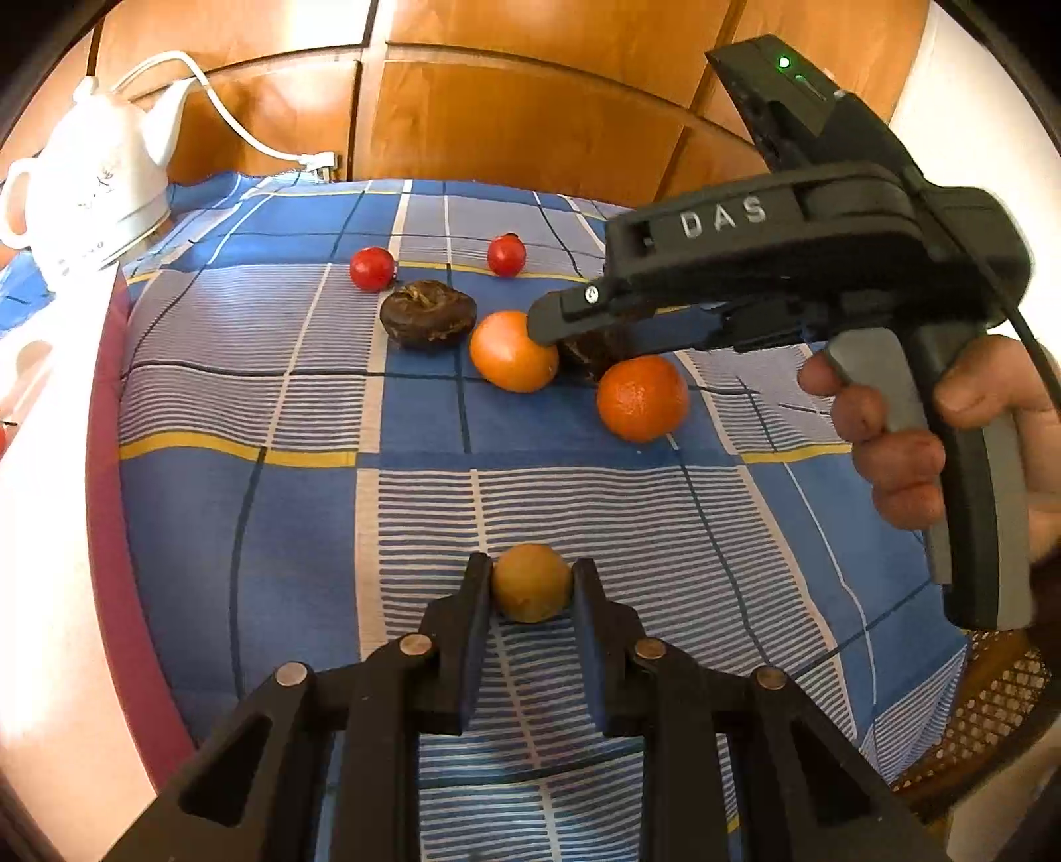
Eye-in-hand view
(1) If you slide a card upward over the picture from the bottom, which of the small tan round fruit seen at (532,575) or the orange fruit seen at (506,357) disappears later?
Solution: the orange fruit
(2) Suppose both were swapped for identical balls at the same spots. Which ball would appear larger, the orange fruit seen at (506,357) or the small tan round fruit seen at (532,575)?
Solution: the small tan round fruit
(3) Calling sorted(objects, key=lambda o: o.y) on pixel coordinates with y pointing down, which is first, the orange fruit seen at (506,357) or the small tan round fruit seen at (532,575)?
Solution: the orange fruit
(4) If the two were slid sideways, each keeping its distance from the camera, until they overlapped in the picture, which of the orange fruit seen at (506,357) or the small tan round fruit seen at (532,575) would be on top?
Solution: the small tan round fruit
